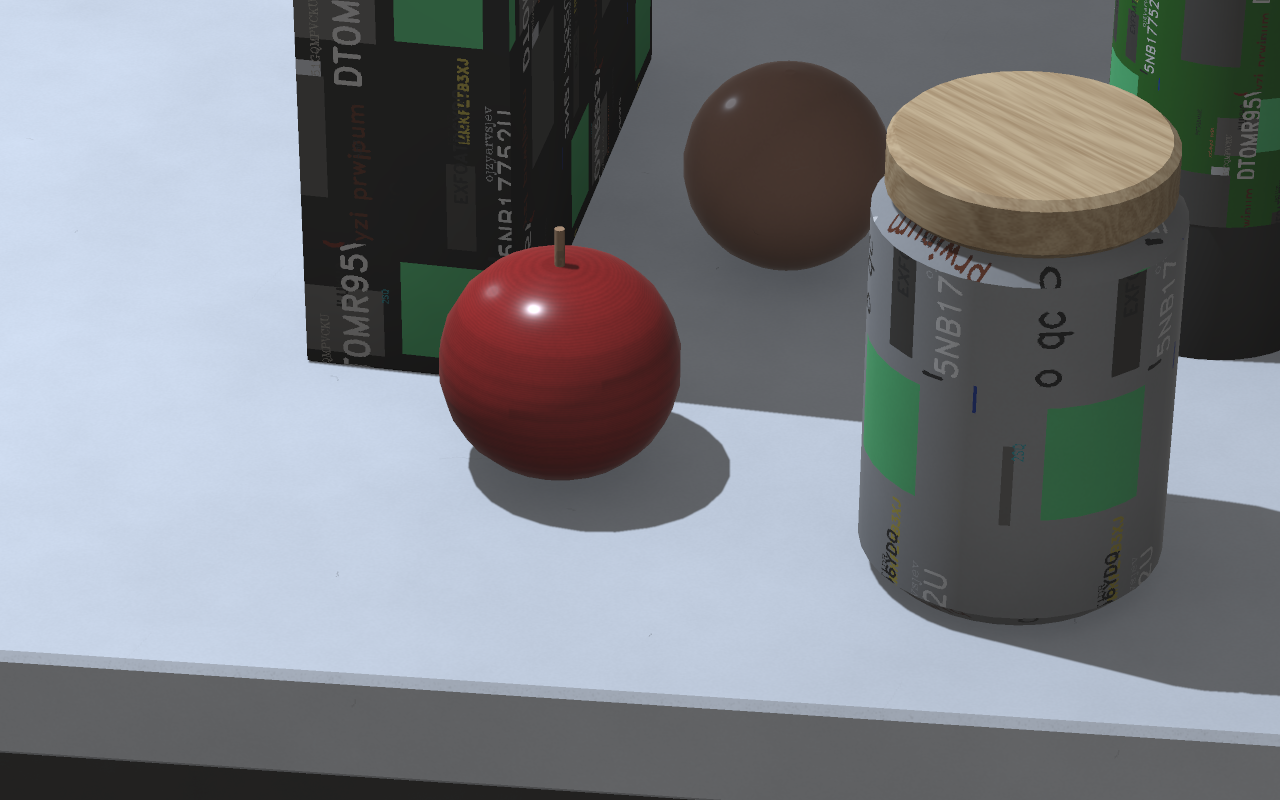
nearer the camera, point (909, 168) or the ball at (785, 165) ... Point (909, 168)
measured distance the ball at (785, 165) to the jar at (1022, 346) ... 17.2 centimeters
distance from point (493, 293) to point (175, 97) ... 23.4 centimeters
point (577, 131) distance to camera ... 115.8 centimeters
